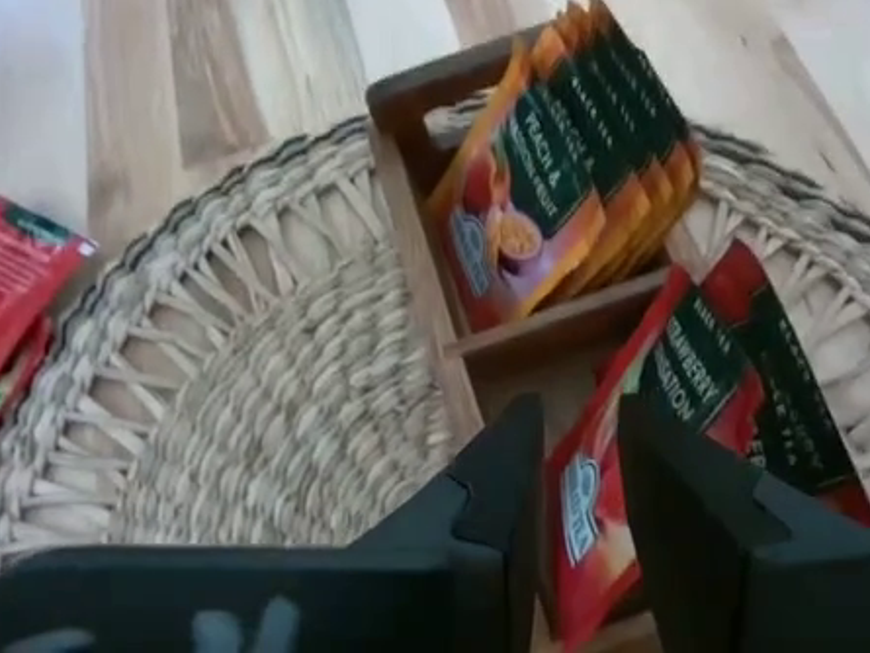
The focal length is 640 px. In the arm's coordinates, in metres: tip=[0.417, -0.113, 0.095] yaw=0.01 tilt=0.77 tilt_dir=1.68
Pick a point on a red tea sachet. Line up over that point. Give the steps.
Red tea sachet: at (675, 390)
Where the gripper would land: (581, 456)
Offset right in the picture ≈ 0.021 m
Offset up in the picture ≈ 0.013 m
Picture right, in the arm's axes = (cos(yaw), sin(yaw)) = (cos(0.01), sin(0.01)) = (1.000, 0.010)
Picture up, in the arm's axes = (-sin(yaw), cos(yaw)) = (-0.010, 1.000)
Move = offset right × picture right + offset up × picture up = 0.021 × (1.000, 0.010) + 0.013 × (-0.010, 1.000) = (0.021, 0.013) m
Goal = tip + move = (0.417, -0.113) + (0.021, 0.013) = (0.438, -0.100) m
Distance to move = √(0.021² + 0.013²) = 0.025 m
Lined up to begin with (within 0.02 m)? 0.025 ≥ 0.02, so no
